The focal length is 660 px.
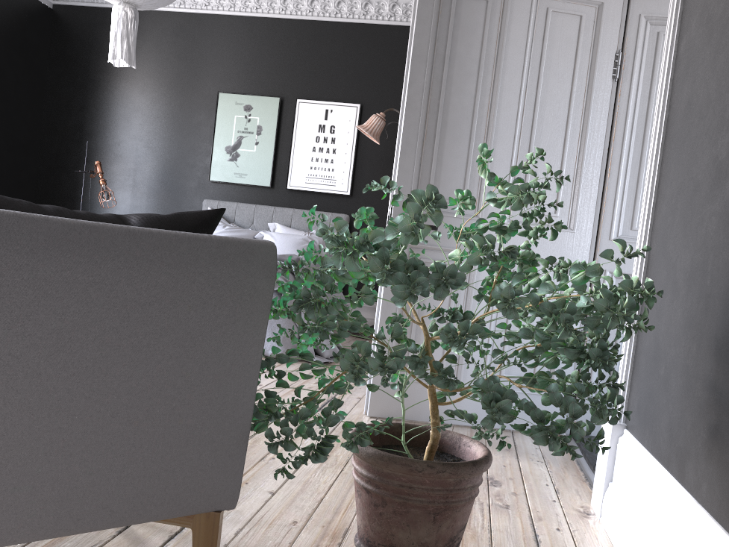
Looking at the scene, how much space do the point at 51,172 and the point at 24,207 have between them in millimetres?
8089

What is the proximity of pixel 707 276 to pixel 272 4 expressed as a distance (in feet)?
23.8

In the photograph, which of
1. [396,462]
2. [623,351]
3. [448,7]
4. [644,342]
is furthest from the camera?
[448,7]

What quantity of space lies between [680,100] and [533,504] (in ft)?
4.74

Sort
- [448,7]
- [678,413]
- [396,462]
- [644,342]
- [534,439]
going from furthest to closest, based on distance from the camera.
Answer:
[448,7] → [644,342] → [678,413] → [396,462] → [534,439]

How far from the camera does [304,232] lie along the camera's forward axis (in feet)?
24.7

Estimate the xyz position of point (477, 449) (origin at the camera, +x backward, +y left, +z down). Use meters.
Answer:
(-1.73, -0.30, 0.46)

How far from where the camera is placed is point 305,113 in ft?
25.6

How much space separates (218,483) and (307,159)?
22.2 ft

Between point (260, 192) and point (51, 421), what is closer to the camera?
point (51, 421)

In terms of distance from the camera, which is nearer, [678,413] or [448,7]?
[678,413]

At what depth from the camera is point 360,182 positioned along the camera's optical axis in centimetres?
776

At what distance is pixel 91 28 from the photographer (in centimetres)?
832

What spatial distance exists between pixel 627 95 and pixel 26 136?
7319 mm

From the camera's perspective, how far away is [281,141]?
7911 mm

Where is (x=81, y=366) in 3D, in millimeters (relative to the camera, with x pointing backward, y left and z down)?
(-1048, 449, 148)

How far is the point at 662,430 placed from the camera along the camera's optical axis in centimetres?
184

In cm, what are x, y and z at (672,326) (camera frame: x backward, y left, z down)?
(-188, -88, 15)

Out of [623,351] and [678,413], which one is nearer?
[678,413]

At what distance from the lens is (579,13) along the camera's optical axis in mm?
3393

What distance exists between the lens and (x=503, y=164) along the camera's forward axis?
337 centimetres

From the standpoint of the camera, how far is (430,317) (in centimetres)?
157

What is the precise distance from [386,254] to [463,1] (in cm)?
261
